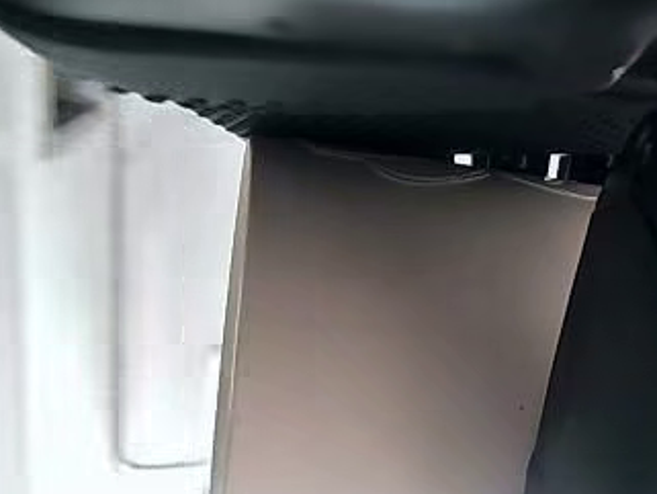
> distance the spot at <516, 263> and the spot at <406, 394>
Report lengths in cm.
2.7 cm.
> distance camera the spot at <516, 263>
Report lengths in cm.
9.5 cm.
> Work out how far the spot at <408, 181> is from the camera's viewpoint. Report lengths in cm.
9.6 cm.
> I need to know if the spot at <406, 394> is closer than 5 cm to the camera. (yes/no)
No.
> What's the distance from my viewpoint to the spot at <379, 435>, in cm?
9.4 cm.
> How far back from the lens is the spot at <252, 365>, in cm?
9.5 cm.
